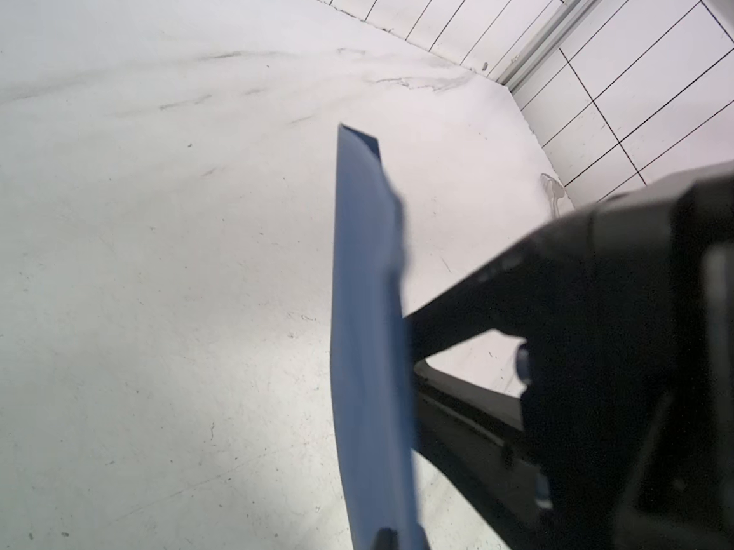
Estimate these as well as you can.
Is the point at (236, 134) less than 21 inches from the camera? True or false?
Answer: True
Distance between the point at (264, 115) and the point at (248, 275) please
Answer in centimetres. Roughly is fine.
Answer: I get 15 centimetres.
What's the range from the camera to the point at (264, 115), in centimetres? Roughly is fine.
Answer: I'd say 35 centimetres.
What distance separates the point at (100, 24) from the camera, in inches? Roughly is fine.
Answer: The camera is 12 inches from the point at (100, 24).
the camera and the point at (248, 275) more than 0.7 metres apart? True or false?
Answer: False
